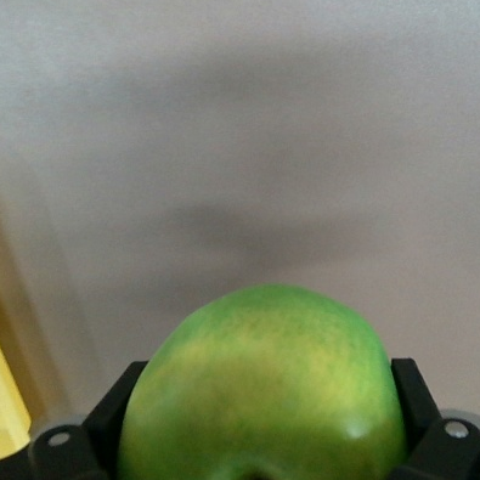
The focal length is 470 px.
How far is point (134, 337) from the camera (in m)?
0.35
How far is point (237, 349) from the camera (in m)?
0.12
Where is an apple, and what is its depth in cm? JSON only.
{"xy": [267, 395], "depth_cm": 10.8}
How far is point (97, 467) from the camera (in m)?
0.09
